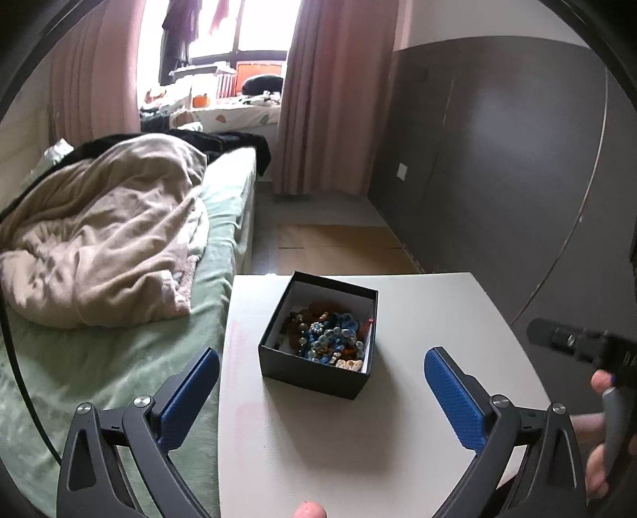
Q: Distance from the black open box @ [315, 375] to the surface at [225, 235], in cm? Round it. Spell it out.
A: thirty-six centimetres
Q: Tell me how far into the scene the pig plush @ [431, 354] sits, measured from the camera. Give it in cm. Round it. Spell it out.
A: not in the image
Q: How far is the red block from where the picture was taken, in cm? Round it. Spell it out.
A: not found
